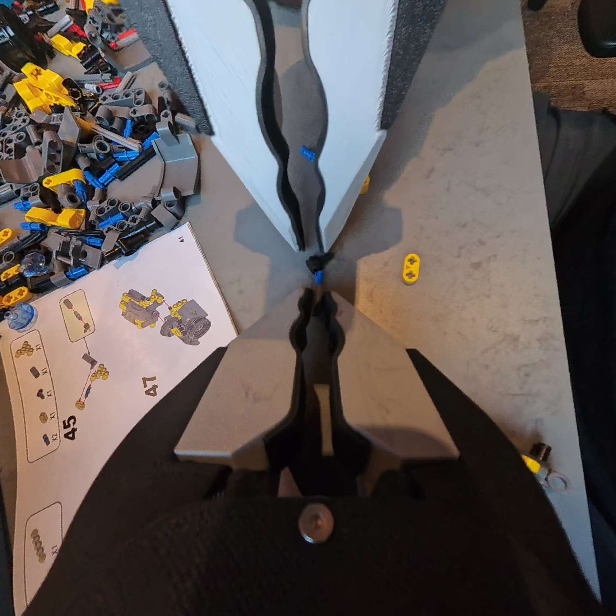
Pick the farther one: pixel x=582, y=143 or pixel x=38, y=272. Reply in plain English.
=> Probably pixel x=582, y=143.
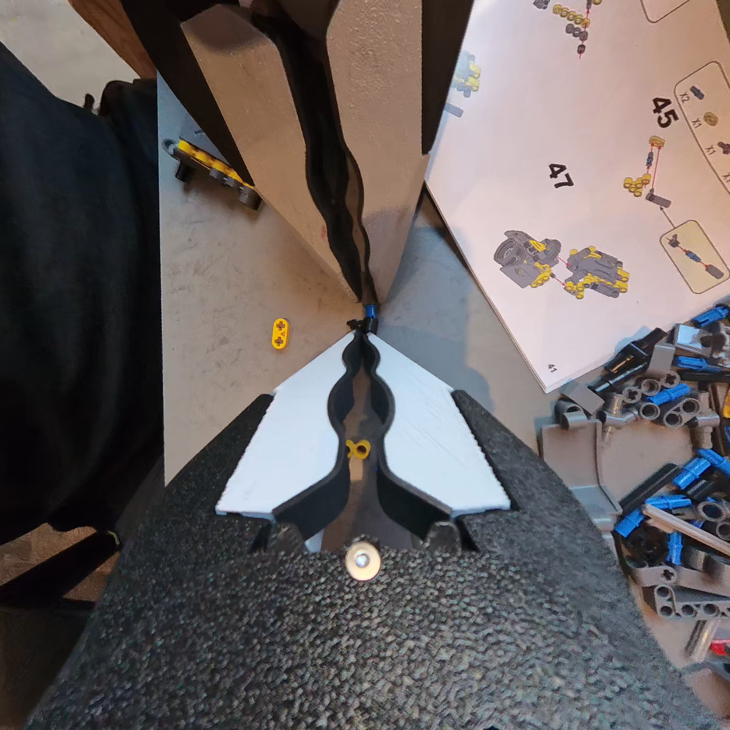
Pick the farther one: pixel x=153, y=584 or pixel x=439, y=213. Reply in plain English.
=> Probably pixel x=439, y=213.
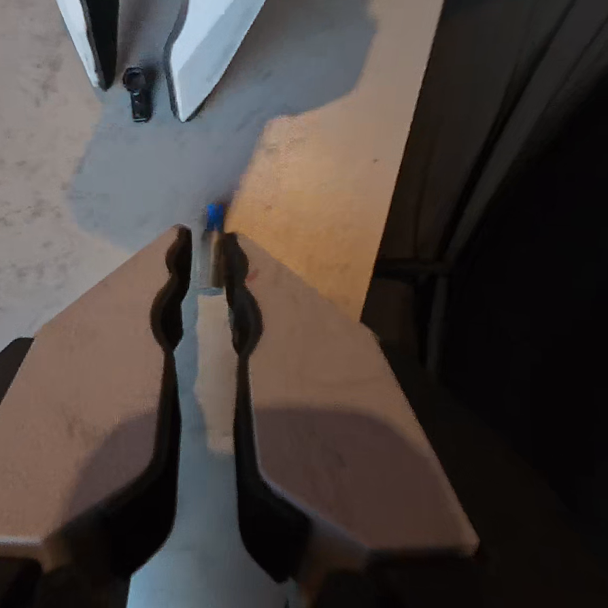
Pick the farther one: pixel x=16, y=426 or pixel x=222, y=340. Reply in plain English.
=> Probably pixel x=222, y=340.
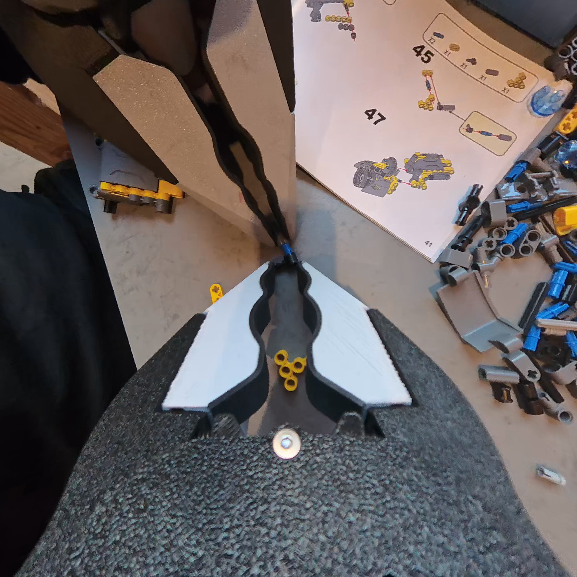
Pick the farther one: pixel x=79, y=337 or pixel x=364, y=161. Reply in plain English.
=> Probably pixel x=79, y=337.
